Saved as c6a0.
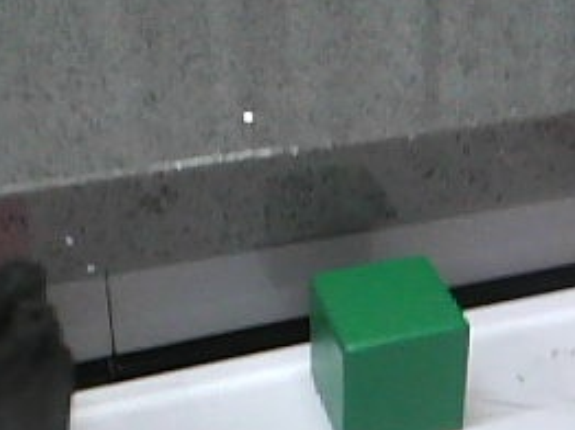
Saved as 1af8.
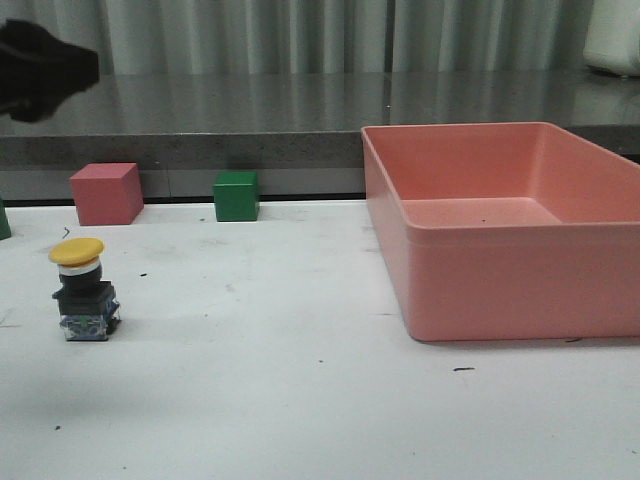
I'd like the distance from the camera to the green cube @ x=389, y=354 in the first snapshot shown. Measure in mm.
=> about 386 mm
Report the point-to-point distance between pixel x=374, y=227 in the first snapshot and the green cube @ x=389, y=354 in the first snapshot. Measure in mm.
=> about 70 mm
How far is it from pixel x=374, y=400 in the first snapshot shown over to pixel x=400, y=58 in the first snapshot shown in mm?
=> about 164 mm
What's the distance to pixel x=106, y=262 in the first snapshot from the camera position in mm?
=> about 418 mm
